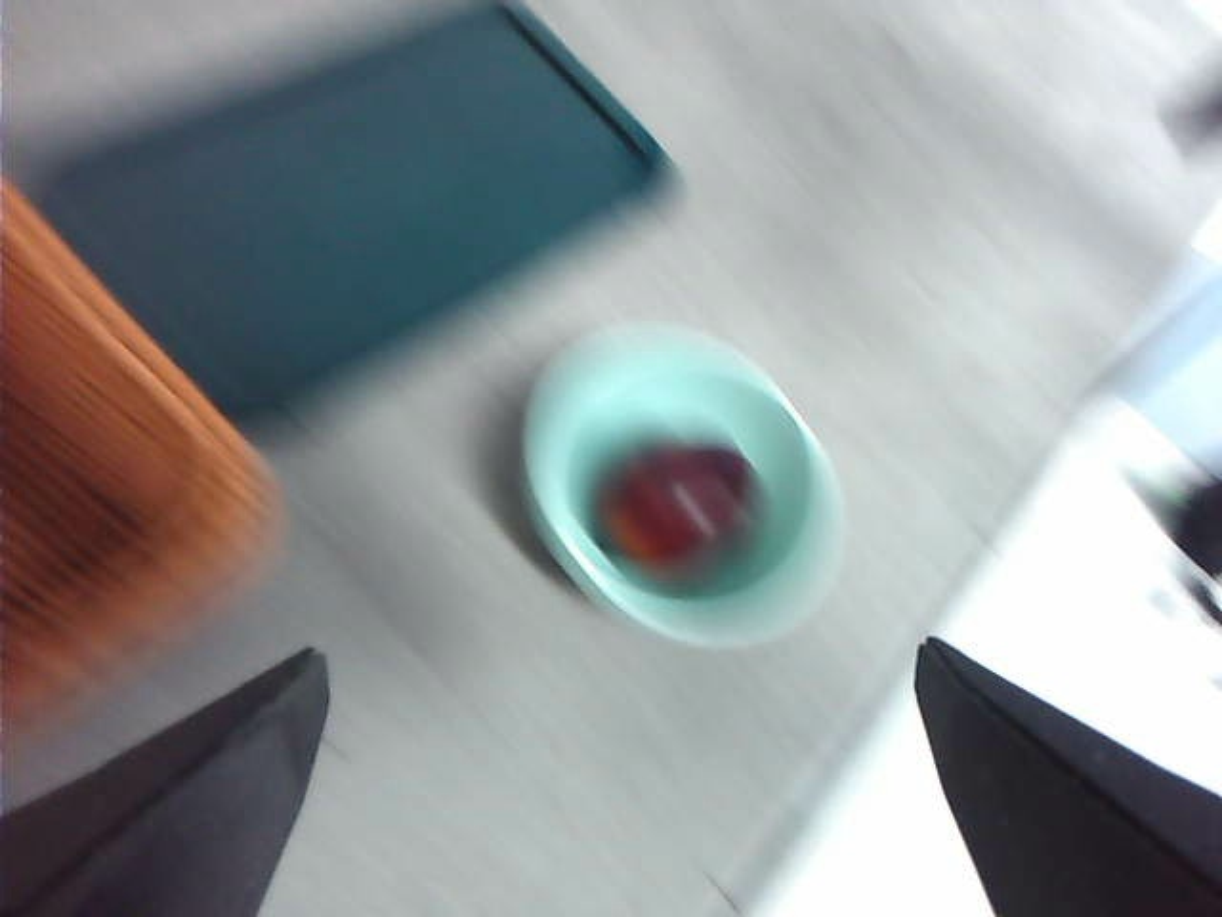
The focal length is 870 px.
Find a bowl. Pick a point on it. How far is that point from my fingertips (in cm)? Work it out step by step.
Where the fingertips would meet: pixel (632, 667), depth ≈ 12.3 cm
Bowl: pixel (781, 572), depth ≈ 34.6 cm
Ahead = object depth - fingertip depth = 34.6 - 12.3 = 22.3 cm
Right of the fingertips ≈ 6.1 cm
Down from the fingertips ≈ 1.6 cm
Total distance = sqrt(ahead^2 + right^2 + down^2) = sqrt(22.3^2 + 6.1^2 + 1.6^2) = 23.2 cm
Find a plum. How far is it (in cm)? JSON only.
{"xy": [673, 509], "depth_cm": 33.0}
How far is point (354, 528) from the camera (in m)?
0.34
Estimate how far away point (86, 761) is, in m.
0.28
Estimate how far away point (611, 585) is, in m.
0.32
